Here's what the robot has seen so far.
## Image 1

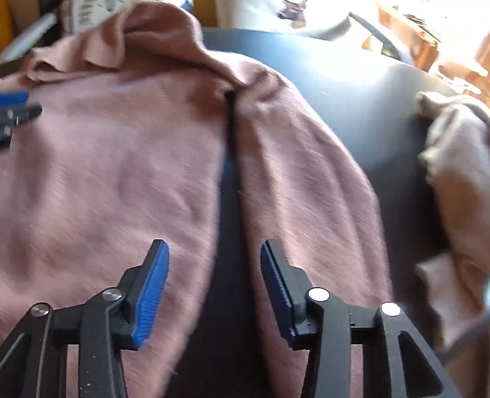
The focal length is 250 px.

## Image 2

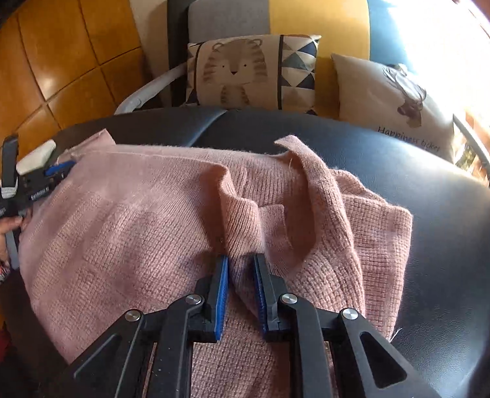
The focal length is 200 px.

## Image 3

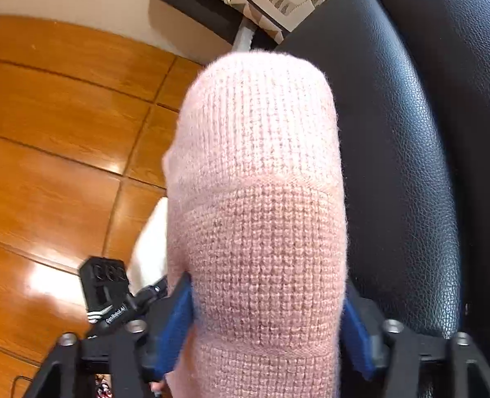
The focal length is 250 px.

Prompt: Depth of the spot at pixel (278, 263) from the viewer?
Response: about 83 mm

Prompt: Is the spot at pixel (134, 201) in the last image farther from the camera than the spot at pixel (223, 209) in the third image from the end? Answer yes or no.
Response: yes

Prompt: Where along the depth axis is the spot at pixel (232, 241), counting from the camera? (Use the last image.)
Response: about 90 mm

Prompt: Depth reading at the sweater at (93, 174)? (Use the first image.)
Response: about 177 mm

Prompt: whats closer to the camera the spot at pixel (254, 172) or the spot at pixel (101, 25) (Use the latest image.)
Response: the spot at pixel (254, 172)

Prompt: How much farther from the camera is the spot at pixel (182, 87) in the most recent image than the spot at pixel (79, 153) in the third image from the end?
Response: 1000 mm

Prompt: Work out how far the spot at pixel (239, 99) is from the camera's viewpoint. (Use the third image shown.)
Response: about 97 mm

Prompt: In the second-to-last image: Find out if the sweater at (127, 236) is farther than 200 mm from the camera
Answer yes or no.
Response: no

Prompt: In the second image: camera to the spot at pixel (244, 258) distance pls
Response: about 111 mm

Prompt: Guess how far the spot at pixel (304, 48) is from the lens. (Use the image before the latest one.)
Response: about 502 mm

